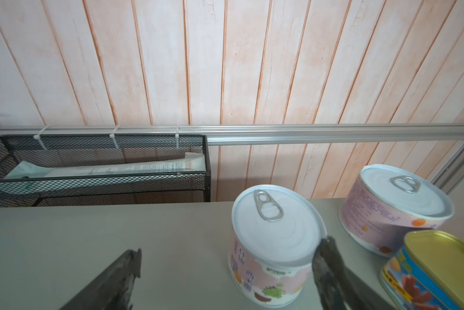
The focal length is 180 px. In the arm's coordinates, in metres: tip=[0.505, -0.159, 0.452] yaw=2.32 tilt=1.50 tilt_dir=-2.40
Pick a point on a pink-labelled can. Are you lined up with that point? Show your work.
Pink-labelled can: pixel (272, 247)
Where the gripper would land if it went straight down: below the image
Error right in the image ~ 0.037 m
Error up in the image ~ 0.023 m
Image right, in the arm's axes = (cos(yaw), sin(yaw)) = (cos(2.32), sin(2.32)) = (-0.681, 0.732)
Image up, in the arm's axes = (-sin(yaw), cos(yaw)) = (-0.732, -0.681)
Move = error right * image right + error up * image up = 0.037 * (-0.681, 0.732) + 0.023 * (-0.732, -0.681) = (-0.042, 0.011) m
Goal = tip + move = (0.505, -0.159) + (-0.042, 0.011) = (0.463, -0.148) m
Distance to move = sqrt((-0.042)**2 + 0.011**2) = 0.043 m
Lined up (within 0.02 m)? 0.043 >= 0.02, so no
